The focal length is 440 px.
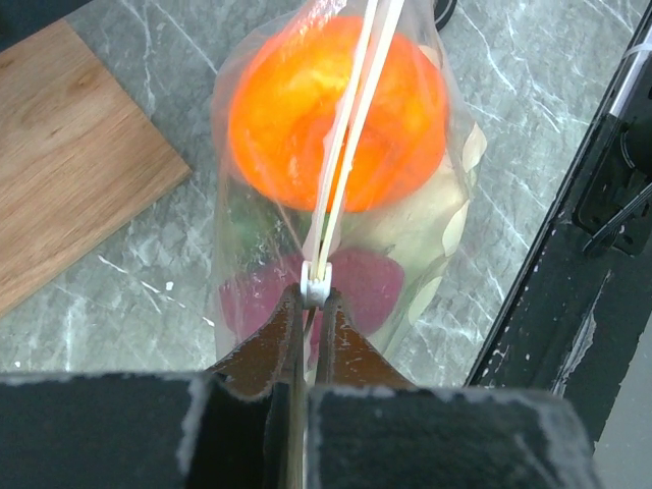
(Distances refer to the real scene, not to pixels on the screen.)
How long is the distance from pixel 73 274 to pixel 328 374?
0.346 metres

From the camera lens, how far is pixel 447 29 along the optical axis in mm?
416

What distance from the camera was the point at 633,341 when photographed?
1.250 ft

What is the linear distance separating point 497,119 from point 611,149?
110 mm

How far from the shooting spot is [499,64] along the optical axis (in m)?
0.416

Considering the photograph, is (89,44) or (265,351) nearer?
(265,351)

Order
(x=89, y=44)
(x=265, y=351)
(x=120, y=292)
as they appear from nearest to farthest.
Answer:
(x=265, y=351), (x=120, y=292), (x=89, y=44)

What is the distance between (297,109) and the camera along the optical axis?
14.6 centimetres

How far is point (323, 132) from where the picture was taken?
14.6 cm

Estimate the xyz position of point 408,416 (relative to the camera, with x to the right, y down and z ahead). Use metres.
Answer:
(0.006, 0.013, 0.032)

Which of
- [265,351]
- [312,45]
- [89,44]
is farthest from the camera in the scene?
[89,44]

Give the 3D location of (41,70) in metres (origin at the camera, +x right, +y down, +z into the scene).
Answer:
(-0.235, -0.143, 0.366)

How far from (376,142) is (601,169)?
13.54 inches

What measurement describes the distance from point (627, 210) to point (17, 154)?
514 mm

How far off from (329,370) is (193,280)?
30.4 centimetres

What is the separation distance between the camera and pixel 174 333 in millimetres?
357

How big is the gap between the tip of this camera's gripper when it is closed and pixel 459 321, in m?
0.261

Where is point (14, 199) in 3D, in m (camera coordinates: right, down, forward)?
(-0.245, -0.036, 0.350)

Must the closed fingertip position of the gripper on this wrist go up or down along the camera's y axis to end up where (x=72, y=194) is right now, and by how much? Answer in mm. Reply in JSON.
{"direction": "up", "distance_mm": 59}

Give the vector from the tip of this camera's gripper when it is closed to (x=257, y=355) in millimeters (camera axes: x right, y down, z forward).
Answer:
(-12, 4, -60)

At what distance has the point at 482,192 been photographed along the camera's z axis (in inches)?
15.57

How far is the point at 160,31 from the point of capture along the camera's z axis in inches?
15.50

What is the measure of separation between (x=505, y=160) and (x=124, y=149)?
0.333 metres

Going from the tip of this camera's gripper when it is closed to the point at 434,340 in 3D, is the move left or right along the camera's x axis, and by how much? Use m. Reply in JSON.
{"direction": "right", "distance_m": 0.095}

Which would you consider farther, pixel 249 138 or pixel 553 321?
pixel 553 321

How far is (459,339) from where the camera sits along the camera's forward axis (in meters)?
0.375

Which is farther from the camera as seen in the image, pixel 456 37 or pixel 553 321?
pixel 456 37
